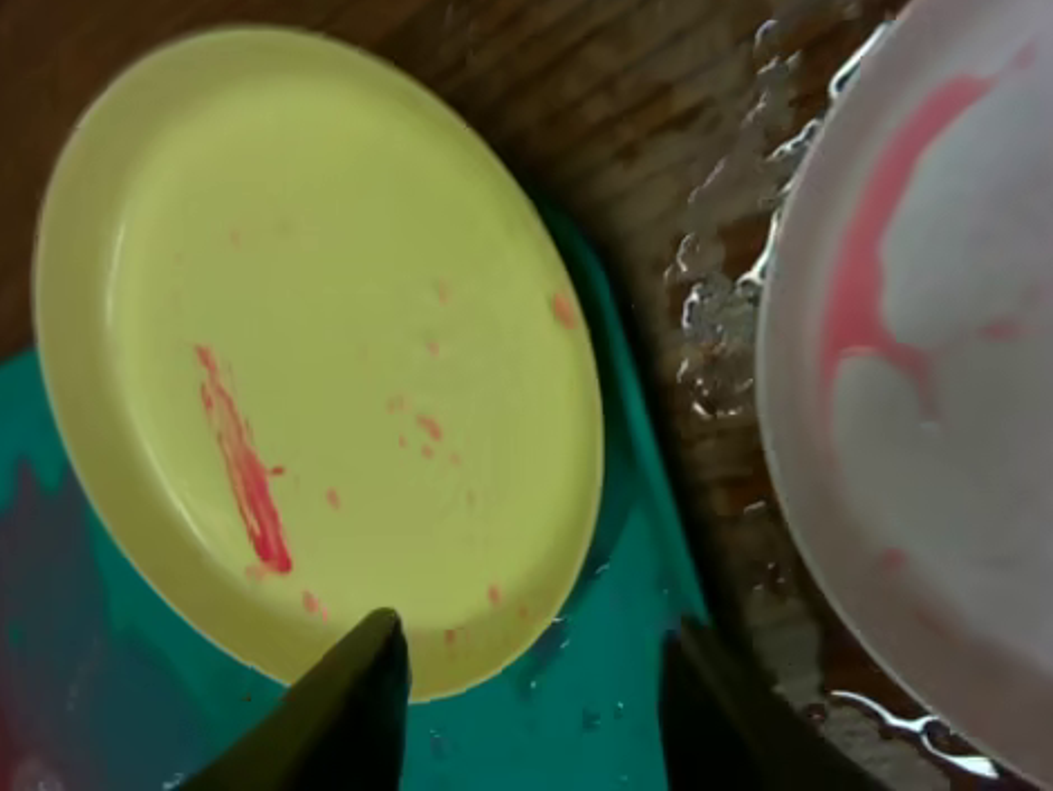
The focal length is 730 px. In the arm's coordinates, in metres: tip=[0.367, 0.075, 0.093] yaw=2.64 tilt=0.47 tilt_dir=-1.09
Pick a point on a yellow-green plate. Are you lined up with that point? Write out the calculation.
Yellow-green plate: at (317, 352)
Going straight down, the gripper lands at: (687, 457)
Offset right in the picture ≈ -0.108 m
Offset up in the picture ≈ 0.023 m
Picture right, in the arm's axes = (cos(yaw), sin(yaw)) = (cos(2.64), sin(2.64)) = (-0.877, 0.481)
Picture up, in the arm's axes = (-sin(yaw), cos(yaw)) = (-0.481, -0.877)
Move = offset right × picture right + offset up × picture up = -0.108 × (-0.877, 0.481) + 0.023 × (-0.481, -0.877) = (0.084, -0.072) m
Goal = tip + move = (0.367, 0.075) + (0.084, -0.072) = (0.451, 0.003) m
Length of the move = √(0.084² + (-0.072)²) = 0.111 m
Lined up (within 0.02 m)? 0.111 ≥ 0.02, so no
